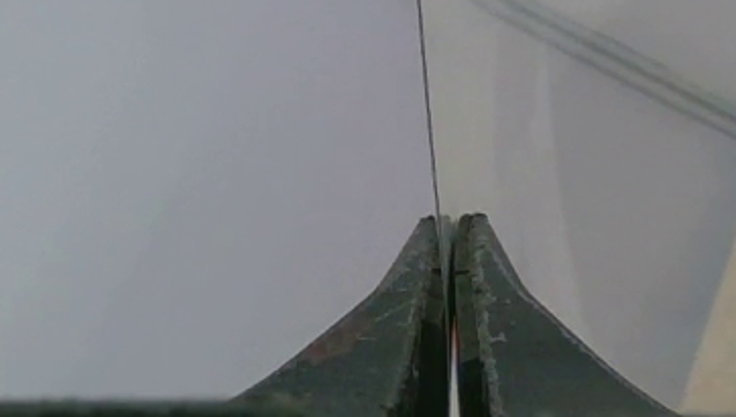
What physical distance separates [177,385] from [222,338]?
0.199ft

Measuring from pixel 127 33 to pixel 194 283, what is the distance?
264 mm

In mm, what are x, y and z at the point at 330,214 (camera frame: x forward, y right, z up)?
(949, -37, -4)

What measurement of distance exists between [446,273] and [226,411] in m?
0.081

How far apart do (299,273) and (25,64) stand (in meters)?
0.345

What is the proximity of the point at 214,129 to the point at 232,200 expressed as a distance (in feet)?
0.249

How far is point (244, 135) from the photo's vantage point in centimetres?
93.8

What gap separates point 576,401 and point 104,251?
0.886 metres

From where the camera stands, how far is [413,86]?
0.966 m

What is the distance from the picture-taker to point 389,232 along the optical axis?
958mm

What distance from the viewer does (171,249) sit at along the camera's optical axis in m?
0.926

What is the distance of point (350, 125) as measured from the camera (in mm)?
954

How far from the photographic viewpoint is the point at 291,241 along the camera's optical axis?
3.094 ft

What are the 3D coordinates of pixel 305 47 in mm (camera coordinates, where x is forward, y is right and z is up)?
(948, -65, 173)

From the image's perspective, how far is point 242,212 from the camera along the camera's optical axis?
93.6 centimetres

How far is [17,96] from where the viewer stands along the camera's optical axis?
0.908m

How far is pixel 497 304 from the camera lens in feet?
0.332

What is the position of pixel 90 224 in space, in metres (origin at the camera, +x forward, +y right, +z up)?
(0.915, -0.270, -0.013)
